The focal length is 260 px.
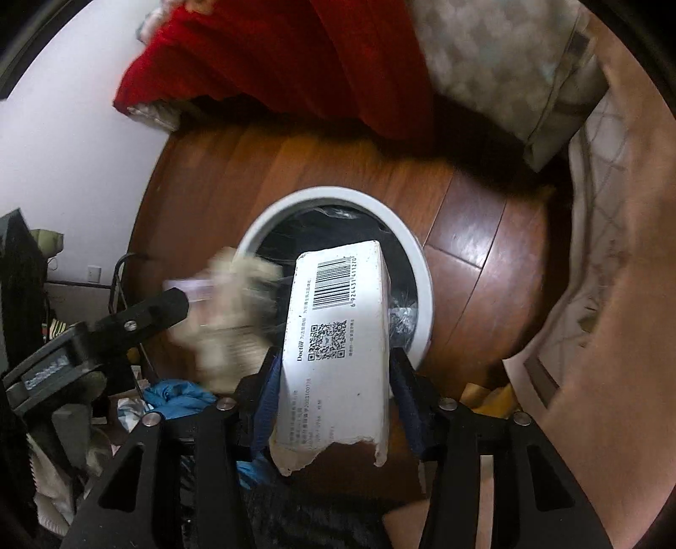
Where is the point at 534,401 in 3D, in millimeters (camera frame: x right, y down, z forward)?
(184, 106, 172)

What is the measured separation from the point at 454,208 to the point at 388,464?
56.1 cm

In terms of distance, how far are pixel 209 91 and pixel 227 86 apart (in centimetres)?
9.9

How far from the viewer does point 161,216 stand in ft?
3.338

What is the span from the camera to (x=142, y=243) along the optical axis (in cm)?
110.6

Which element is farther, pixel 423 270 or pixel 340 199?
pixel 340 199

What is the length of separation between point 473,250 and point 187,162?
1.186 m

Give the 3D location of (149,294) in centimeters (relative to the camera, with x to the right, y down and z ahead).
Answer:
(-88.5, 3.4, 101.3)

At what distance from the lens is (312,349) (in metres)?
0.117

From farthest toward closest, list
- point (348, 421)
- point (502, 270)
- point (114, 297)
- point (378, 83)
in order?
point (114, 297)
point (502, 270)
point (378, 83)
point (348, 421)

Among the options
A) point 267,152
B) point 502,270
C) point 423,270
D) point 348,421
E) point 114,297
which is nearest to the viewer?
point 348,421

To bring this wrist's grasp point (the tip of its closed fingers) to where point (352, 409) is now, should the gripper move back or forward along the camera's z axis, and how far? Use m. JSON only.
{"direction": "back", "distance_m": 0.031}

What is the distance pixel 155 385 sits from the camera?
25.25 inches

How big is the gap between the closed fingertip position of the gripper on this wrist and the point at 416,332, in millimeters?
112

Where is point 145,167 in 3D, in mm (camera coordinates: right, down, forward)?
(-1016, -640, 1012)

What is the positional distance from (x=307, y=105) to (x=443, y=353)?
59.9cm

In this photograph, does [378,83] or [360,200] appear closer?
[360,200]

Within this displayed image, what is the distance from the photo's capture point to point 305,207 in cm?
28.8

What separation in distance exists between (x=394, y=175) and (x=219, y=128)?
82.2 cm

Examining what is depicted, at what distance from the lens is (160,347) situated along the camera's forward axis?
0.929m

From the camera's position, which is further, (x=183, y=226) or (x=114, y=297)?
(x=114, y=297)

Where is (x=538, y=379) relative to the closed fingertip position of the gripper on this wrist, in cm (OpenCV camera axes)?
(19.9, 5.4, 5.9)

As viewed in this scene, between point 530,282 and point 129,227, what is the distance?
168.4 cm

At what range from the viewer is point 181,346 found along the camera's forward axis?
84.3 cm

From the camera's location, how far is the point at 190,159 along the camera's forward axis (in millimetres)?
945

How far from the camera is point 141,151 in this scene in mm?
937

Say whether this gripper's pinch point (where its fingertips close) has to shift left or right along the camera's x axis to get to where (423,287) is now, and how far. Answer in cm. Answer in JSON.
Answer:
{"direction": "right", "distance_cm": 7.4}
